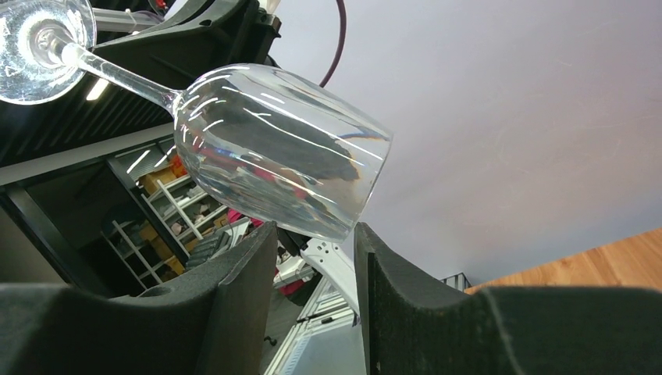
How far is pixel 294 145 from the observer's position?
134 millimetres

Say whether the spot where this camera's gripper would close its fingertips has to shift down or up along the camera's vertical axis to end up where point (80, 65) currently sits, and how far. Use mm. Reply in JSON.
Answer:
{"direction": "up", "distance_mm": 87}

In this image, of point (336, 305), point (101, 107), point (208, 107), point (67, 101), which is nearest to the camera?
point (208, 107)

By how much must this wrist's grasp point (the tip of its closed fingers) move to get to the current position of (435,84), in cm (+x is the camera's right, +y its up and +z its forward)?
(22.1, 22.0, 51.8)

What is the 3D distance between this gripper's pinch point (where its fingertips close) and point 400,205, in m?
0.663

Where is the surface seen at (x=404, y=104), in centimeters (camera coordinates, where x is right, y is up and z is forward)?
(16.1, 17.0, 70.2)

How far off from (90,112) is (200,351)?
405.8 cm

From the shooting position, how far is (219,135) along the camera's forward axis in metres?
0.136

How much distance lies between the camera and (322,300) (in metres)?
1.129

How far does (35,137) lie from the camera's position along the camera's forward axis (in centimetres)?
304.9

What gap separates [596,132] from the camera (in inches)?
23.60

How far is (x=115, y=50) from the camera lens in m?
0.198

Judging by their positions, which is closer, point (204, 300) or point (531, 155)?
point (204, 300)

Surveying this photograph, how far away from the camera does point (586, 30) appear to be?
21.84 inches

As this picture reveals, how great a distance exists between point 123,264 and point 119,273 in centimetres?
12.7

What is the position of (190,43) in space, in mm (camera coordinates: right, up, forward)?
(-95, 98, 231)

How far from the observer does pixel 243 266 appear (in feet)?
0.303

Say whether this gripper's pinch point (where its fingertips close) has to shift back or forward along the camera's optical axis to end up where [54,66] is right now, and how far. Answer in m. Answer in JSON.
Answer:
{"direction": "forward", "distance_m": 0.035}

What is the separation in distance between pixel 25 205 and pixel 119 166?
1023 millimetres

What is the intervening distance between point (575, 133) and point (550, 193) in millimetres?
122

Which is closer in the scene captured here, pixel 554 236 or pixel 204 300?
pixel 204 300

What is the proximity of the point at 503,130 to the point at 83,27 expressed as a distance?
671 millimetres

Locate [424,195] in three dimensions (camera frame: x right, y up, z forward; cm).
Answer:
(21.8, -2.3, 75.9)

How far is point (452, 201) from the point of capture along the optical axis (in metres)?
0.741

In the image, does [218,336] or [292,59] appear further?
[292,59]

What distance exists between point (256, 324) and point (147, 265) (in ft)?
15.981

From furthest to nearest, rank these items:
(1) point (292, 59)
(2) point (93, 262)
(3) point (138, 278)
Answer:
1. (3) point (138, 278)
2. (2) point (93, 262)
3. (1) point (292, 59)
